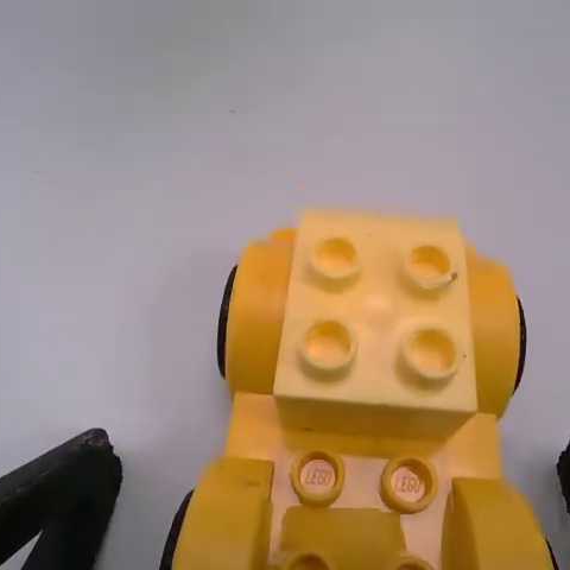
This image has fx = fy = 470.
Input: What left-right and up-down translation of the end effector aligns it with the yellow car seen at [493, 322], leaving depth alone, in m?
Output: right 0.030, up 0.028
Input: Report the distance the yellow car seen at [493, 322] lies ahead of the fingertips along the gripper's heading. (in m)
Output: 0.006
